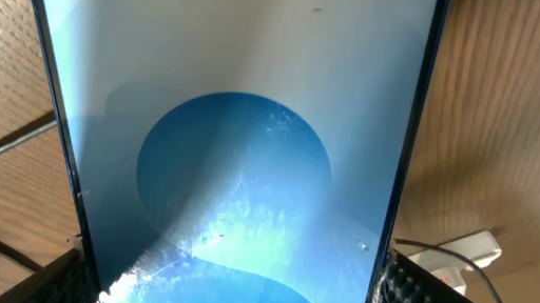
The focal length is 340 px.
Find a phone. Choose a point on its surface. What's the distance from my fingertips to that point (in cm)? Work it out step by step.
Where the fingertips would meet: pixel (233, 266), depth ≈ 9.5 cm
Phone: pixel (239, 65), depth ≈ 6.4 cm
Ahead = object depth − fingertip depth = 6.4 − 9.5 = -3.1 cm
Right of the fingertips ≈ 0.2 cm
Down from the fingertips ≈ -4.9 cm
Straight-line distance = √(ahead² + right² + down²) = √((-3.1)² + 0.2² + (-4.9)²) = 5.8 cm
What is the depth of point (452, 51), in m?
0.15
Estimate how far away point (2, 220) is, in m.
0.19
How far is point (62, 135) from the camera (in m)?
0.07
